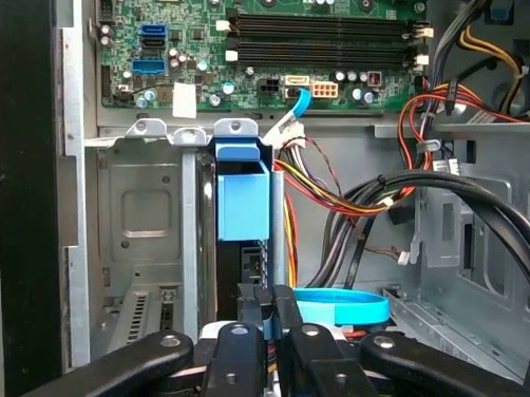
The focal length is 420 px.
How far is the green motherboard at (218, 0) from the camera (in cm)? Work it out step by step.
True size ~ 24.6 cm
Edges: (98, 0), (424, 0)
Apparent size = 424 - 98 = 326 px
Distance = focal length * true size / apparent size = 420 * 24.6 / 326 = 31.7 cm
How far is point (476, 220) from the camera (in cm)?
34.2
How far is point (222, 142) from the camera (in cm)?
16.8
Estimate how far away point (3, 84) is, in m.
0.138
